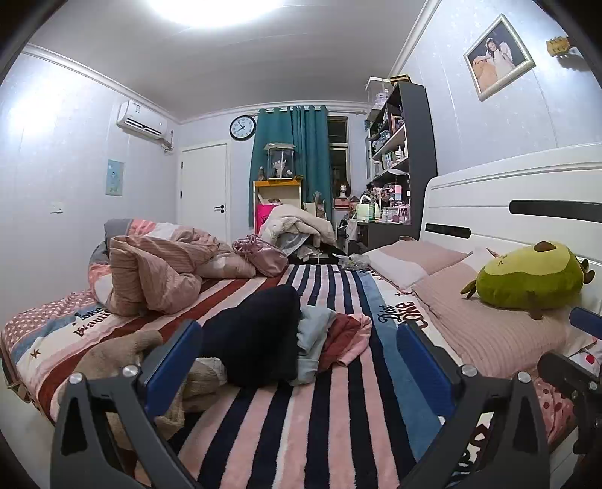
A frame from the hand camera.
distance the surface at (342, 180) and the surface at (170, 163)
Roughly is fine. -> 2.7 m.
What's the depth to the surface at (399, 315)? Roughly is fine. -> 0.7 m.
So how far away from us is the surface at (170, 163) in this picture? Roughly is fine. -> 3.1 m.
